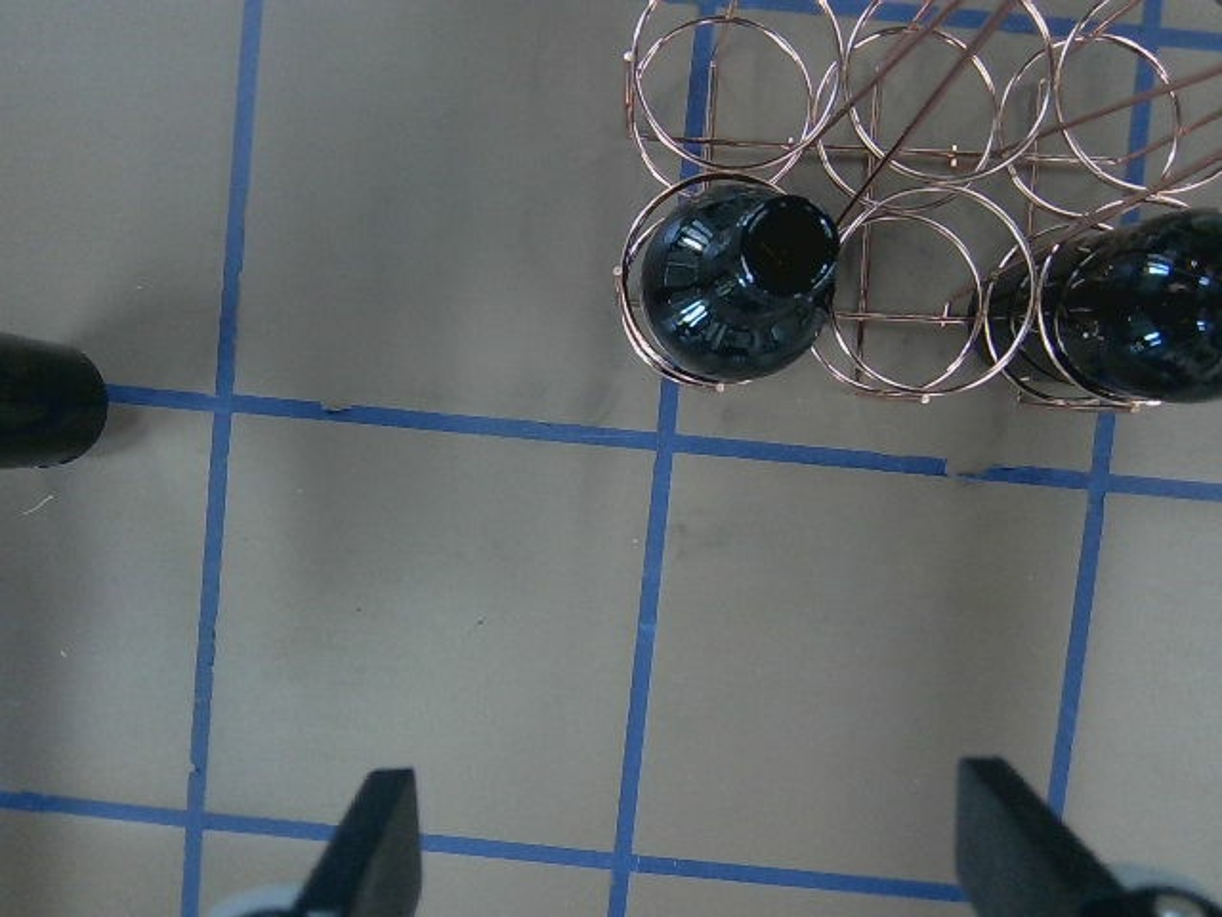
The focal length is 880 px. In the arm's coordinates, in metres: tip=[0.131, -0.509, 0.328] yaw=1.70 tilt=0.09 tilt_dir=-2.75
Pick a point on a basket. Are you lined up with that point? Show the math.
Basket: at (900, 134)
Going straight down, the gripper lands at: (654, 559)
Offset right in the picture: about 0.135 m
Offset up in the picture: about 0.227 m
Picture right, in the arm's axes = (cos(yaw), sin(yaw)) = (cos(1.70), sin(1.70)) = (-0.129, 0.992)
Picture up, in the arm's axes = (-sin(yaw), cos(yaw)) = (-0.992, -0.129)
Move = offset right * picture right + offset up * picture up = 0.135 * (-0.129, 0.992) + 0.227 * (-0.992, -0.129) = (-0.243, 0.105) m
New position = tip + move = (0.131, -0.509) + (-0.243, 0.105) = (-0.112, -0.404) m
Length of the move = sqrt((-0.243)^2 + 0.105^2) = 0.265 m
Lined up (within 0.02 m)? 0.265 >= 0.02, so no
